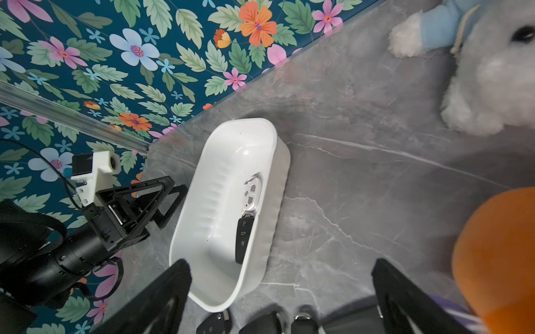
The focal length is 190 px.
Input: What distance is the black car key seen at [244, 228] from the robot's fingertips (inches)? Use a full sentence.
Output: The distance separating the black car key seen at [244, 228] from the fingertips is 7.5 in.
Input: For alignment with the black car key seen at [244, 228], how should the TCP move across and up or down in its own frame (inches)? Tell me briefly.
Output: Go 1.8 in to the left and 4.6 in down.
